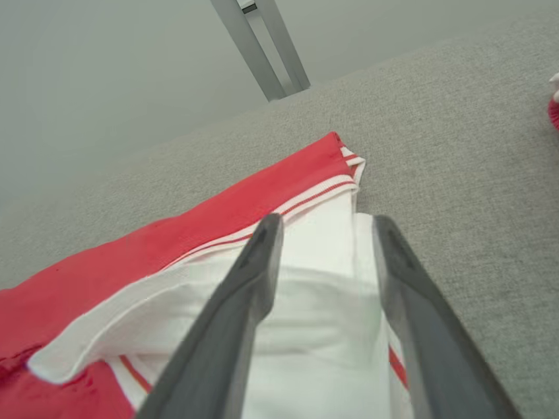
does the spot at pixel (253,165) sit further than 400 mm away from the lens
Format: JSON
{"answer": false}

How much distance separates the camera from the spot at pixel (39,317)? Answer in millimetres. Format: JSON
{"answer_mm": 236}

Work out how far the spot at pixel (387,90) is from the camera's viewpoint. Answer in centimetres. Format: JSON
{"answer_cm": 25.2}

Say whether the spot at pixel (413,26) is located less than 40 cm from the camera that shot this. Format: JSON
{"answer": false}

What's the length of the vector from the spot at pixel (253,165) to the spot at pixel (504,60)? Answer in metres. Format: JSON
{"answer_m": 0.199}

